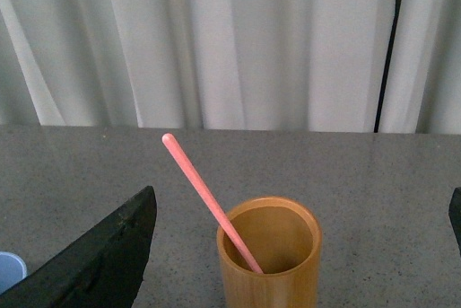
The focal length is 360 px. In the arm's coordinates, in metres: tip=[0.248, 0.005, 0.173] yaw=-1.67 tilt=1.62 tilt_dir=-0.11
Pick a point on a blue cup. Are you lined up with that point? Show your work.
Blue cup: pixel (2, 269)
Going straight down, the gripper lands: below the picture
Offset right in the picture ≈ -0.233 m
Offset up in the picture ≈ 0.126 m
Picture right, in the arm's axes = (cos(yaw), sin(yaw)) = (cos(-1.67), sin(-1.67)) = (-0.099, -0.995)
Picture up, in the arm's axes = (-sin(yaw), cos(yaw)) = (0.995, -0.099)
Move = offset right × picture right + offset up × picture up = -0.233 × (-0.099, -0.995) + 0.126 × (0.995, -0.099) = (0.148, 0.219) m
New position = tip + move = (0.248, 0.005) + (0.148, 0.219) = (0.396, 0.224) m
Length of the move = √(0.148² + 0.219²) = 0.264 m
Lined up (within 0.02 m)? 0.264 ≥ 0.02, so no
